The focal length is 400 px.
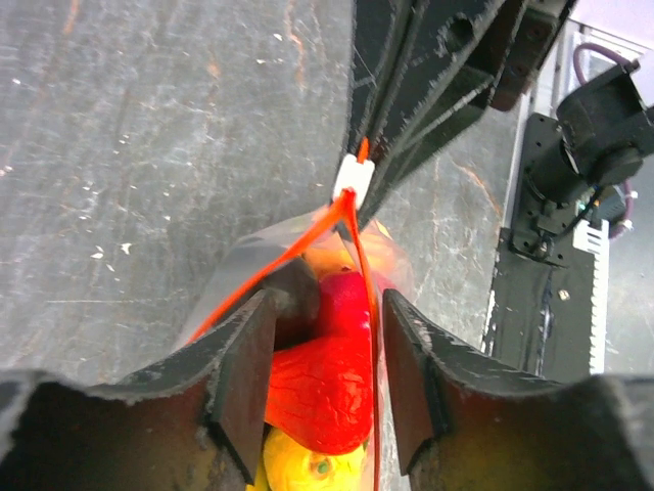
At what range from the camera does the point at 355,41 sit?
4.83 inches

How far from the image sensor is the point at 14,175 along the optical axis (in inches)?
14.88

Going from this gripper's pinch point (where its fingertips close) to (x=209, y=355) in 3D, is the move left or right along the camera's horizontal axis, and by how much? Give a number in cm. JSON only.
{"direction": "left", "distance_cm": 2.4}

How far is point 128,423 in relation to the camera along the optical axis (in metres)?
0.047

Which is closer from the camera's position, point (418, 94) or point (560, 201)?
point (418, 94)

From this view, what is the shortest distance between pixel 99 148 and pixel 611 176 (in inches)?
19.40

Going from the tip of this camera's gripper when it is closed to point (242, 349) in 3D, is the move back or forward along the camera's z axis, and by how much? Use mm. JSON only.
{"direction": "back", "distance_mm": 55}

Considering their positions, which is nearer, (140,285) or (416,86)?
(416,86)

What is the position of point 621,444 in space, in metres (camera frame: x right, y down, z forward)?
(0.023, 0.016, 0.031)

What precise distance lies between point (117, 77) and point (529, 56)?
445 mm

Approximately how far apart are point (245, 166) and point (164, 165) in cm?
8.2

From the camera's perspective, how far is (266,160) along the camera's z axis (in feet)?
1.400

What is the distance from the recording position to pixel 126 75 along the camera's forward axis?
43.9cm

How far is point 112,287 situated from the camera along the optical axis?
0.354 metres

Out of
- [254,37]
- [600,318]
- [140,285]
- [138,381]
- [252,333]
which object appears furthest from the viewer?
[254,37]

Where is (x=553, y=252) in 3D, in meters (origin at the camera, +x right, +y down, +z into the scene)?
(0.240, 0.008, 0.431)

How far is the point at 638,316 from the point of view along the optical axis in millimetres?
425

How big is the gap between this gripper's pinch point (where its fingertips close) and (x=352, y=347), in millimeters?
49

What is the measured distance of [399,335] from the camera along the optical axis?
11.0 centimetres

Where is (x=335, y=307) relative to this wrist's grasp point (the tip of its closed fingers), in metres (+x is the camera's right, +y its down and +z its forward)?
(0.004, 0.015, 0.069)

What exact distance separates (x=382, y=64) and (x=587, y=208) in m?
0.389

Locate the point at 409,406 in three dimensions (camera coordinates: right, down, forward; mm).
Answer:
(18, 39, 97)

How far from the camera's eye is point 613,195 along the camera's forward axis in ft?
1.564

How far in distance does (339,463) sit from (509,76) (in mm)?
198

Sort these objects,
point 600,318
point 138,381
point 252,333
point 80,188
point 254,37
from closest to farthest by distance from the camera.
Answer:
point 138,381 → point 252,333 → point 80,188 → point 600,318 → point 254,37

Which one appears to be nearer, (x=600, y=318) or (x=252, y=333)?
(x=252, y=333)

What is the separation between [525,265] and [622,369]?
13.8 cm
